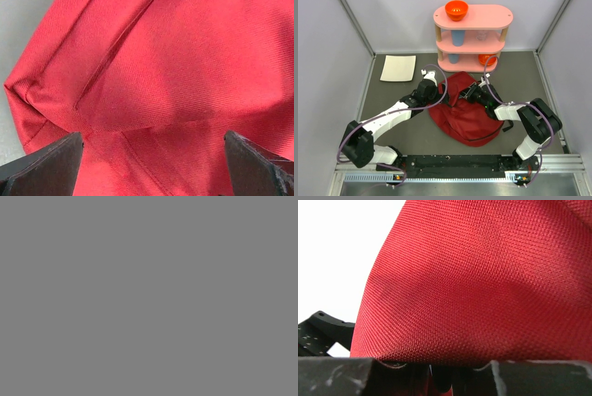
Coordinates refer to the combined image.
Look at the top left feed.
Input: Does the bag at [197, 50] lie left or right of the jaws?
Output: I'm going with right.
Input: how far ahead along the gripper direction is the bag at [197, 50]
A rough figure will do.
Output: Around 3 in forward.
